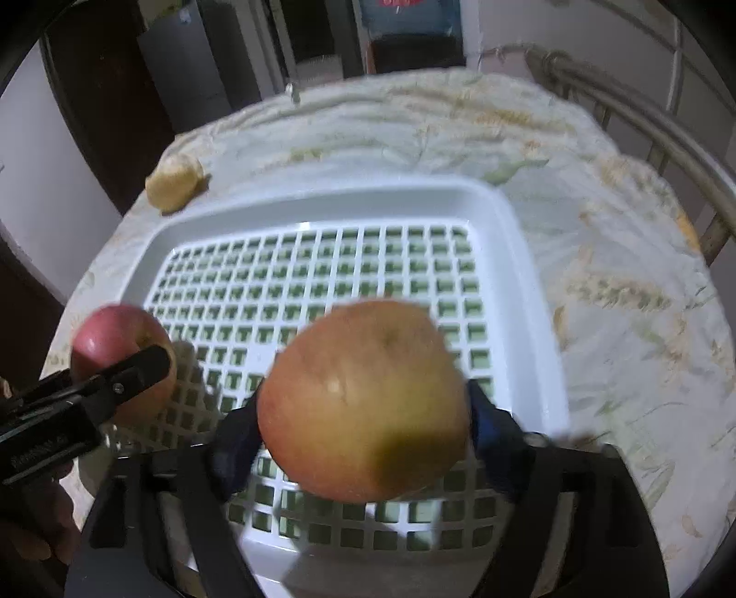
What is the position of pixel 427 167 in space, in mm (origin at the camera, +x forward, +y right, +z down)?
(256, 63, -141)

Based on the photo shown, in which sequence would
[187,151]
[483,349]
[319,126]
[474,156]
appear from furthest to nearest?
[187,151]
[319,126]
[474,156]
[483,349]

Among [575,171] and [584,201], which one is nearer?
[584,201]

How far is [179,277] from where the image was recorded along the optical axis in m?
0.203

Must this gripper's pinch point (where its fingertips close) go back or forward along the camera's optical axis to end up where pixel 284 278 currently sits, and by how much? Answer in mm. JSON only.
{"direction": "forward", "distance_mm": 55}

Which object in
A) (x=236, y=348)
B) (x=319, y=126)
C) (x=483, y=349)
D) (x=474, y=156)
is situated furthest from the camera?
(x=319, y=126)

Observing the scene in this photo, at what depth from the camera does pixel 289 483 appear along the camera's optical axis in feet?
0.389

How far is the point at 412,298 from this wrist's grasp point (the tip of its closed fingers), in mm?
60

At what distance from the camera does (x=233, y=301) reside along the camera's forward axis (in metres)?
0.181

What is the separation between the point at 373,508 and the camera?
0.107m

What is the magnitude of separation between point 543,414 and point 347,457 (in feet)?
0.311

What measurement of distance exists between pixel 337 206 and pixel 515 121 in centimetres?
30.0

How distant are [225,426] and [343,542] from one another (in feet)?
0.276

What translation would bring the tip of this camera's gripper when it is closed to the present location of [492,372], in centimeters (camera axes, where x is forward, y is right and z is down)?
(0.4, 6.5, -0.3)

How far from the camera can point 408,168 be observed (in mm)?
256

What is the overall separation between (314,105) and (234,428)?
44.2 cm

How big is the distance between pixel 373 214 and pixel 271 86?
92.02 inches

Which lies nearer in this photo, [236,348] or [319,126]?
[236,348]

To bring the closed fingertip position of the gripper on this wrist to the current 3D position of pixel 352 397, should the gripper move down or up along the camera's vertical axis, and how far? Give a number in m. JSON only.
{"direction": "up", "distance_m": 0.017}

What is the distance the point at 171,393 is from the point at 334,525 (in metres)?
0.124

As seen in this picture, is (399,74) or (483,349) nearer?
(483,349)

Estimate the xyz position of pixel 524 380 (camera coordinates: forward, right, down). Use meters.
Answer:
(0.120, 0.078, 0.036)

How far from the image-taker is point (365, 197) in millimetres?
192

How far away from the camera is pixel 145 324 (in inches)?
5.04

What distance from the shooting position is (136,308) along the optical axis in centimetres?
12.8

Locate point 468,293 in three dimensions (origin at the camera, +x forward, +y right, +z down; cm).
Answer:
(16.0, 6.1, -0.8)

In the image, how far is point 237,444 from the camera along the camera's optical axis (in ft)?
0.228
